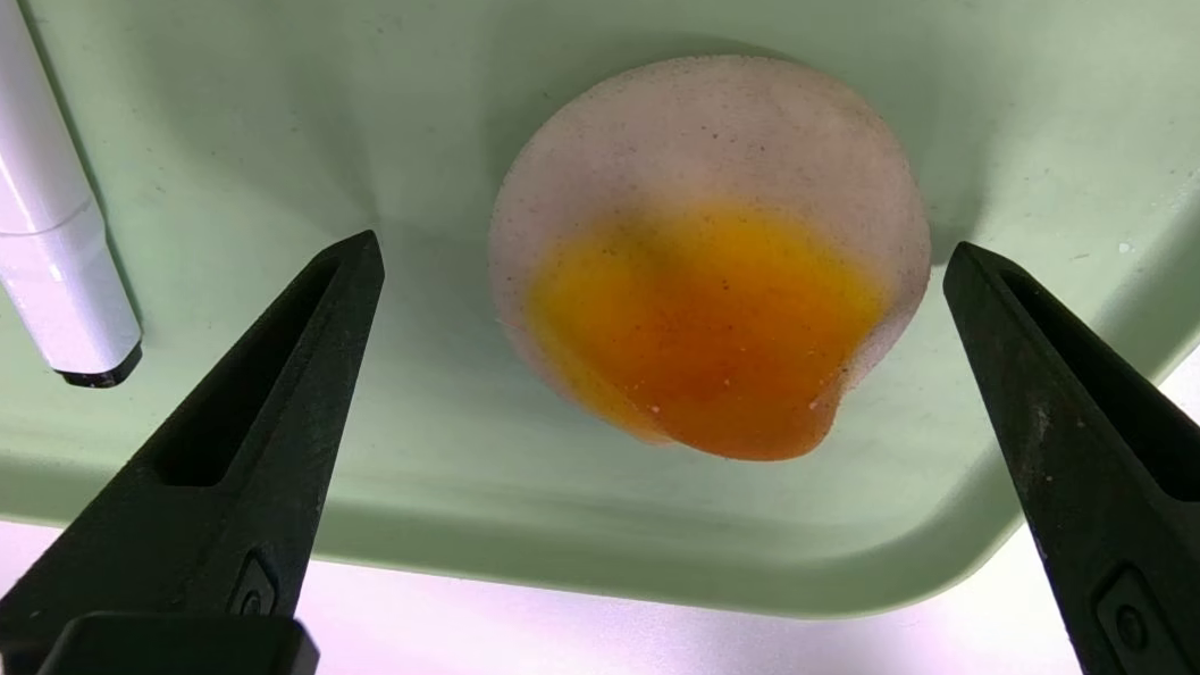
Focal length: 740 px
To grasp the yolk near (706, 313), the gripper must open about 4.3 cm.
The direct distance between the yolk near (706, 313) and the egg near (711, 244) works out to 0.9 cm.
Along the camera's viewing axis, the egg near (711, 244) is 9.2 cm out.
